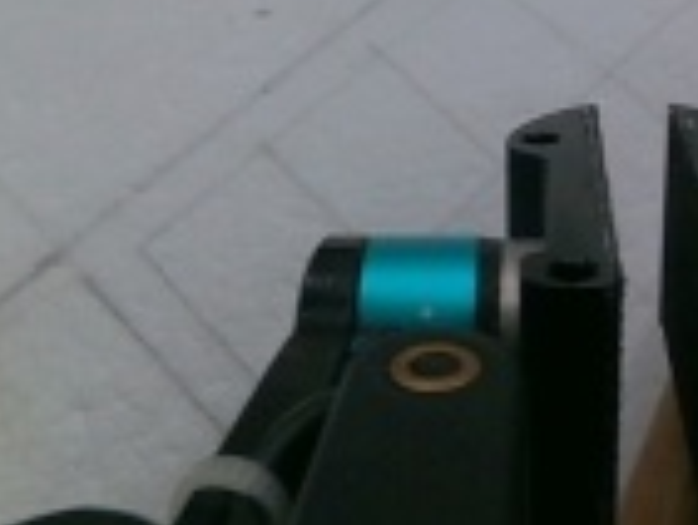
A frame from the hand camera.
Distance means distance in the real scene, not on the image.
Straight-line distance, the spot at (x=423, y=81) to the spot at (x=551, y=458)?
Around 3.0 in.
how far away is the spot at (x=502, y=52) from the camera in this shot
Around 5.6 in.
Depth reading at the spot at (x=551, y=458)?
Around 3.1 in.
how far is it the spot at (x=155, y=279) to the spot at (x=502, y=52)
Around 2.1 in.
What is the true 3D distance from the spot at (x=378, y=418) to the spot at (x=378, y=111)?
Around 3.3 in.
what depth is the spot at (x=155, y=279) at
Around 5.4 in.
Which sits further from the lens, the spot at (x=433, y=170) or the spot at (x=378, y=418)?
The spot at (x=433, y=170).
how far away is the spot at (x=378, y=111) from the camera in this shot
Around 5.6 in.
